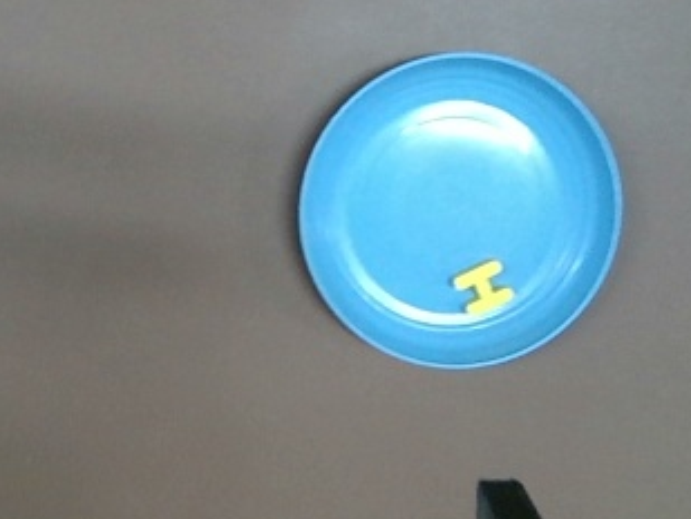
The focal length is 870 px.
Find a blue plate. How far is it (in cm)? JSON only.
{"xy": [459, 211], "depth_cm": 54.9}
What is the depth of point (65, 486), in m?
0.59
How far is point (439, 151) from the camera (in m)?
0.54
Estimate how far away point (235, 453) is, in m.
0.58
